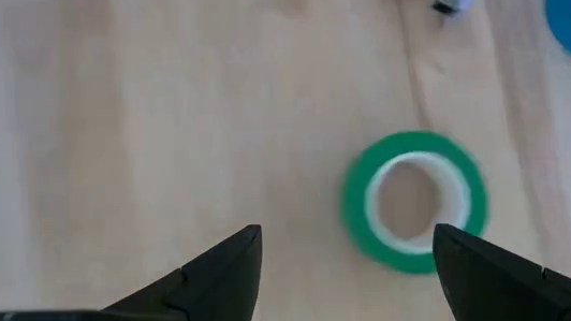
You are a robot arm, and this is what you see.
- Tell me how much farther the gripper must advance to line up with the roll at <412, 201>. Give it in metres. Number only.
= 0.057
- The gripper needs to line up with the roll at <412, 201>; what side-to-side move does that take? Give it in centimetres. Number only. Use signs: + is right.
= 3.7
